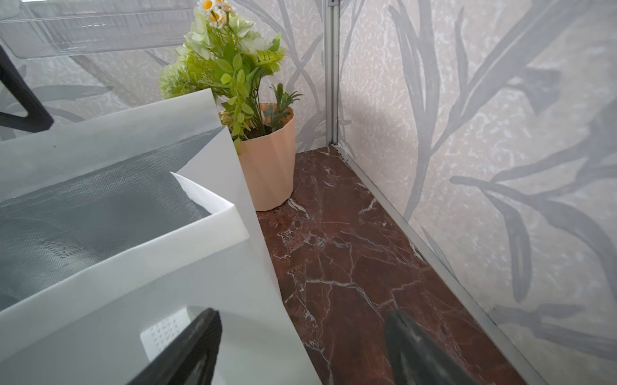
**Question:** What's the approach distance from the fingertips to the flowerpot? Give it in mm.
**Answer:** 343 mm

